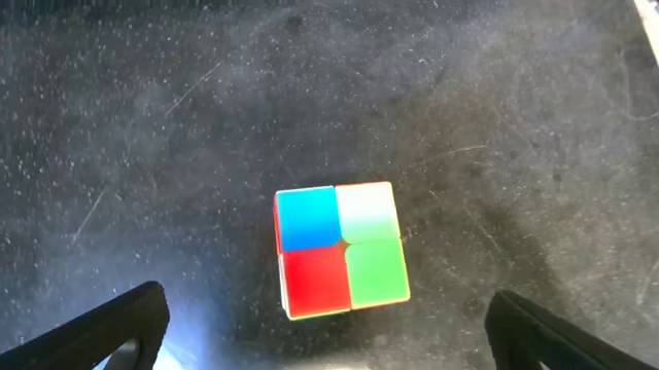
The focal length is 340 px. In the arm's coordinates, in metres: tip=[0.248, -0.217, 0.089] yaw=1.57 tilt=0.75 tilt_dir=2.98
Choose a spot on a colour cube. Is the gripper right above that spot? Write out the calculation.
Colour cube: at (340, 246)
Going straight down, the gripper lands at: (317, 287)
Gap right in the image: about 0.008 m
Gap up in the image: about 0.016 m
Image right, in the arm's axes = (cos(yaw), sin(yaw)) = (cos(1.57), sin(1.57)) = (0.001, 1.000)
Image up, in the arm's axes = (-sin(yaw), cos(yaw)) = (-1.000, 0.001)
Move = gap right * image right + gap up * image up = 0.008 * (0.001, 1.000) + 0.016 * (-1.000, 0.001) = (-0.016, 0.008) m
New position = tip + move = (0.248, -0.217) + (-0.016, 0.008) = (0.232, -0.209) m
Distance to move = sqrt((-0.016)^2 + 0.008^2) = 0.018 m
Lined up (within 0.02 m)? 0.018 < 0.02, so yes
